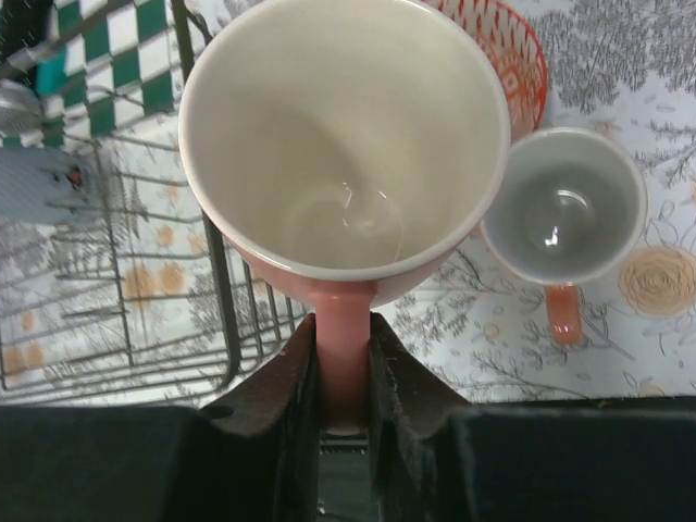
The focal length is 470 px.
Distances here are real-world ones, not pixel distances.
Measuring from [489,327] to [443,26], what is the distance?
217 mm

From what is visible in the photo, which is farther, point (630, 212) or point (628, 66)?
point (628, 66)

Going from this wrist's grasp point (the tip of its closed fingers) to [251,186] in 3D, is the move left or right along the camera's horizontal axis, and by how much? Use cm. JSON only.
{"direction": "left", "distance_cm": 2.8}

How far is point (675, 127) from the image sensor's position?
0.259 meters

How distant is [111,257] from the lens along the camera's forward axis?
0.448 meters

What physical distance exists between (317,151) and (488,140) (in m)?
0.064

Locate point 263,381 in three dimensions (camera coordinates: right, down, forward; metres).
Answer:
(-0.016, 0.023, 0.090)

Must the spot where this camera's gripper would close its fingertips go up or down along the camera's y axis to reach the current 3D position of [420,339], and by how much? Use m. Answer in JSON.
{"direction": "down", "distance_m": 0.034}

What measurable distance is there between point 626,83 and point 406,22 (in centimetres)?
20.9

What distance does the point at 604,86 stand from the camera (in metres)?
0.275

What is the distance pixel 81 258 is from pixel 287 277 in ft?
1.439

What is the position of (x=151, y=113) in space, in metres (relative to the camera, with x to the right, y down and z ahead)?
(-0.178, -0.134, 0.426)

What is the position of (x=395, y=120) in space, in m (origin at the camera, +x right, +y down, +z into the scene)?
(0.015, -0.045, 0.149)

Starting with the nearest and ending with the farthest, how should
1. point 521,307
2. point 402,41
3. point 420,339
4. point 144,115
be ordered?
point 402,41, point 521,307, point 420,339, point 144,115

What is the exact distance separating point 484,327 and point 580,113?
14.2 cm

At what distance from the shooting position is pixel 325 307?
4.58 inches

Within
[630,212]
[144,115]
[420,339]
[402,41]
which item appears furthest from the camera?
[144,115]

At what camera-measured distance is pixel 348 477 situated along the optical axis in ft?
1.111

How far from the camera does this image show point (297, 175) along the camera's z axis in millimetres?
162

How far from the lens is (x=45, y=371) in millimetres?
489

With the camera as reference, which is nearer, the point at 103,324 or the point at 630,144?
the point at 630,144

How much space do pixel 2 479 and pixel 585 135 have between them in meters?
0.223

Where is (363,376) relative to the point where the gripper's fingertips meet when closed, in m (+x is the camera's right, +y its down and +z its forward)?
(0.005, 0.009, -0.031)

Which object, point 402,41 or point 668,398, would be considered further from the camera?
point 668,398

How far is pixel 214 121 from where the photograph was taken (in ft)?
0.405

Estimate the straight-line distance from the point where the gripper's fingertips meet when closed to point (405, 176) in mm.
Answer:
54

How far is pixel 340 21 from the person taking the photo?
0.127 metres
